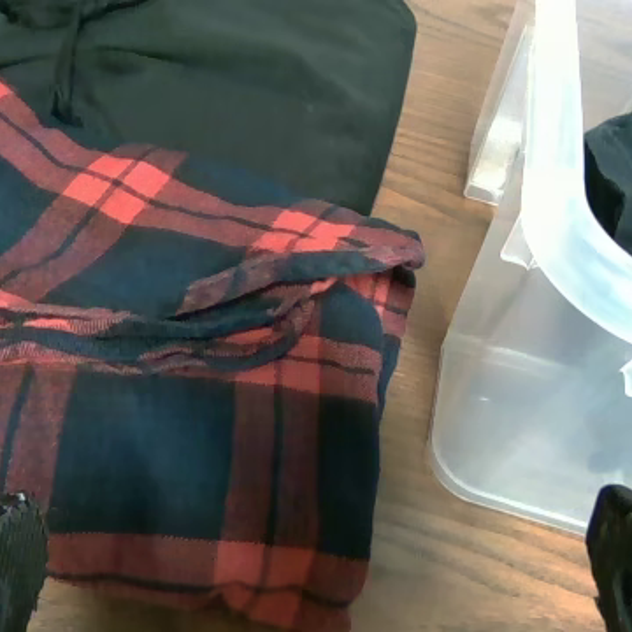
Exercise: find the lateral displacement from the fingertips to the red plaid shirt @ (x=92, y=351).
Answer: Left: 6.7cm
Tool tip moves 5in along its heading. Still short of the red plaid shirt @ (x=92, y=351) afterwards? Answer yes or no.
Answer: No
